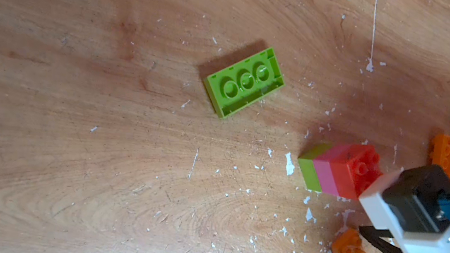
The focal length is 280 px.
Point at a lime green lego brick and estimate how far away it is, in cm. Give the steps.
Position in the image: (245, 82)
Opposite edges: (236, 63), (254, 101)
Size in the image = √((254 - 236)² + (101 - 63)²) = 42 px
Real size ≈ 3.2 cm
Depth = focal length × real size / size in the image = 280 × 3.2 / 42 = 21.3 cm
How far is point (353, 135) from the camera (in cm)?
29.2
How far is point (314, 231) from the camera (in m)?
0.278
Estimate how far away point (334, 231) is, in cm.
28.9
